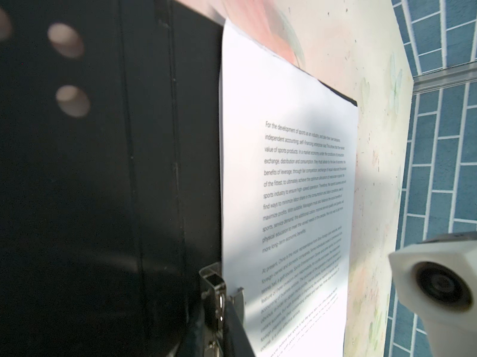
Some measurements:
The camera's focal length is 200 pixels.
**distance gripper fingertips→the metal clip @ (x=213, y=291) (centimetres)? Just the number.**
1.6

